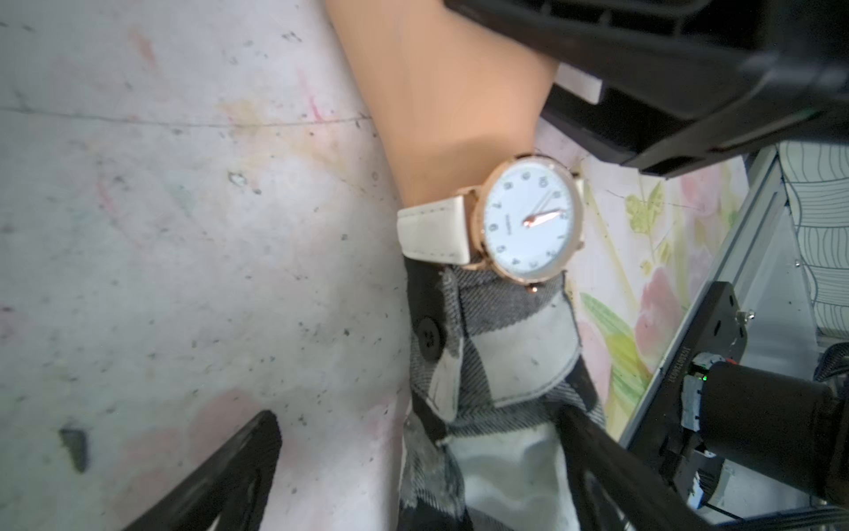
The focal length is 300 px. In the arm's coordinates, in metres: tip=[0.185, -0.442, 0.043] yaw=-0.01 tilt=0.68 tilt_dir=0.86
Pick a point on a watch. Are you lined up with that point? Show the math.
Watch: pixel (520, 233)
Where the gripper would land if it went straight down: (415, 423)
Offset right in the image ≈ 0.017 m
Offset up in the image ≈ 0.056 m
Image right, in the arm's axes = (cos(yaw), sin(yaw)) = (cos(-0.01), sin(-0.01)) = (1.000, -0.010)
Image up, in the arm's axes = (-sin(yaw), cos(yaw)) = (0.010, 1.000)
Move = offset right × image right + offset up × image up = 0.017 × (1.000, -0.010) + 0.056 × (0.010, 1.000) = (0.018, 0.056) m
Target = tip + move = (0.185, -0.442) + (0.018, 0.056) = (0.203, -0.386) m
Length of the move = √(0.018² + 0.056²) = 0.059 m
Lined up (within 0.02 m)? 0.059 ≥ 0.02, so no
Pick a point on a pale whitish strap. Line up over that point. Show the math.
Pale whitish strap: pixel (431, 225)
Where the gripper would land if it went straight down: (415, 423)
Offset right in the image ≈ -0.001 m
Offset up in the image ≈ 0.059 m
Image right, in the arm's axes = (cos(yaw), sin(yaw)) = (cos(-0.01), sin(-0.01)) = (1.000, -0.010)
Image up, in the arm's axes = (-sin(yaw), cos(yaw)) = (0.010, 1.000)
Move = offset right × image right + offset up × image up = -0.001 × (1.000, -0.010) + 0.059 × (0.010, 1.000) = (0.000, 0.059) m
Target = tip + move = (0.185, -0.442) + (0.000, 0.059) = (0.185, -0.383) m
Length of the move = √(0.000² + 0.059²) = 0.059 m
Lined up before the move (within 0.02 m)? 0.059 ≥ 0.02, so no
